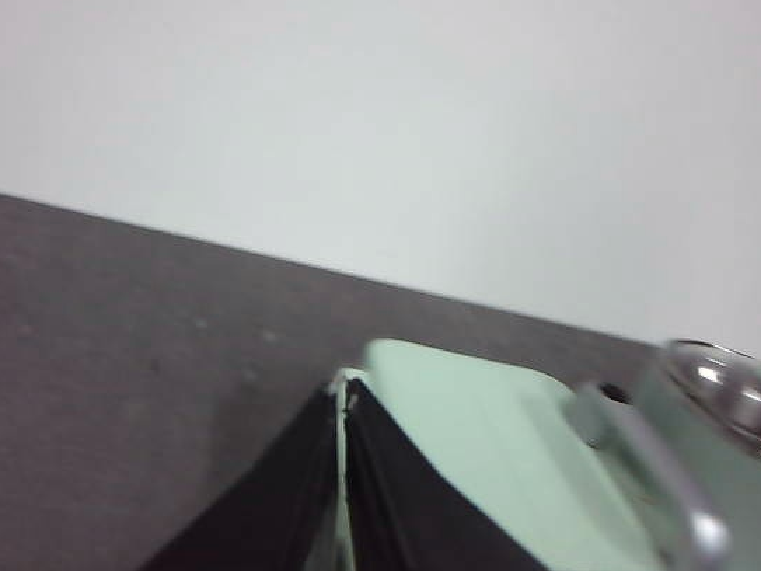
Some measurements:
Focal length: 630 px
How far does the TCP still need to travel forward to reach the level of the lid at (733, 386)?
279 mm
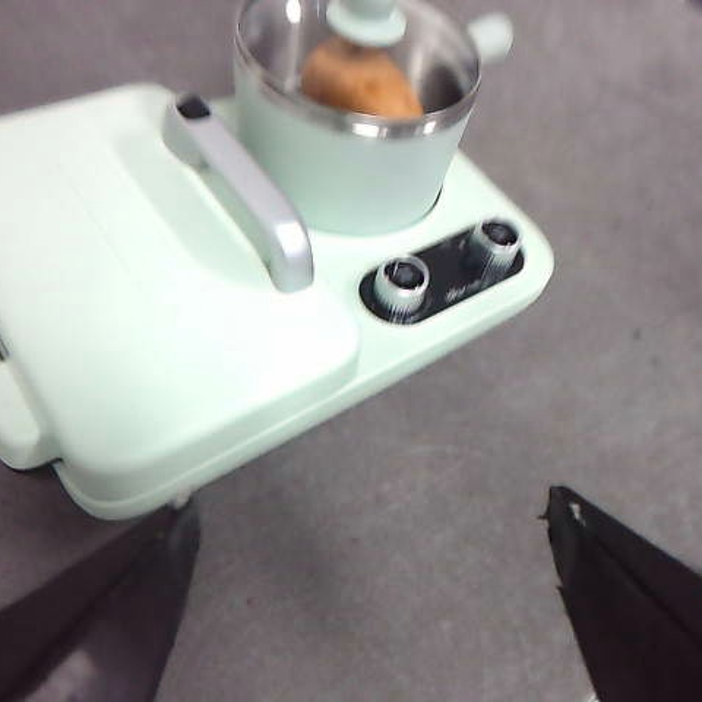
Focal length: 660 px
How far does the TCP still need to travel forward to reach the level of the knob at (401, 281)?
300 mm
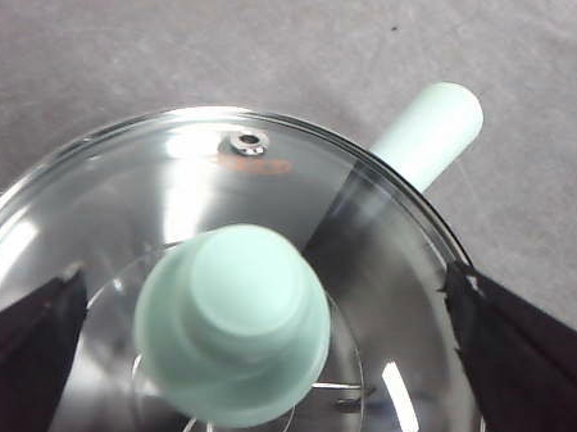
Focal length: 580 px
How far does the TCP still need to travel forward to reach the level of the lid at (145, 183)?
72 mm
